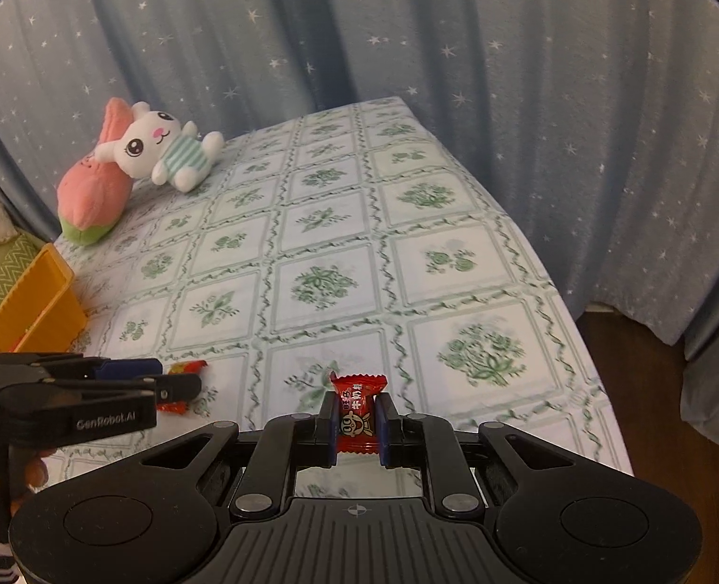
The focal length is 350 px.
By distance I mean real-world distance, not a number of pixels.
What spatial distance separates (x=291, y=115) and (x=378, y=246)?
0.45 m

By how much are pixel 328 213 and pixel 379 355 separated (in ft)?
0.56

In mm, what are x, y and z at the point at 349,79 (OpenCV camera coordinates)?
(-20, -424, 613)

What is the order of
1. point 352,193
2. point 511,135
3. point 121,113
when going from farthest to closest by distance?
point 511,135 → point 121,113 → point 352,193

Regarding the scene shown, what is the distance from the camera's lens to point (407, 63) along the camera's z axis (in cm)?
55.6

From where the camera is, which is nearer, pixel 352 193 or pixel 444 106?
pixel 352 193

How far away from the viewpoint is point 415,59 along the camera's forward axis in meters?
0.55

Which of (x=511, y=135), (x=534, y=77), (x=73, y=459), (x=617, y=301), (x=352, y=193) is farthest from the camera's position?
(x=617, y=301)

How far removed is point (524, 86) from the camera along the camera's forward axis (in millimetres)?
538

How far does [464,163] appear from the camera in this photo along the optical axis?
72.3 centimetres

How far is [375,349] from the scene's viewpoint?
230 millimetres

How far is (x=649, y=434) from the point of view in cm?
68.4

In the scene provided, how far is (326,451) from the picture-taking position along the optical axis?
0.09 meters

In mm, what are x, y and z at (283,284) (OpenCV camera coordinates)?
(-63, -7, 291)

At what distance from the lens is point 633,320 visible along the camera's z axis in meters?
0.93

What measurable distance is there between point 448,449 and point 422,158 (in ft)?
1.17

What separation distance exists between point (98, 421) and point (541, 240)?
88.7 cm

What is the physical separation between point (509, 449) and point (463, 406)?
0.399 ft

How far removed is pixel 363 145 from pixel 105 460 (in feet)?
1.48

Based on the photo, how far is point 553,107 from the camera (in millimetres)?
543

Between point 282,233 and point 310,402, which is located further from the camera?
point 282,233

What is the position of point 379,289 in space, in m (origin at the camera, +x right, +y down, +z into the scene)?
(0.015, -0.002, 0.263)
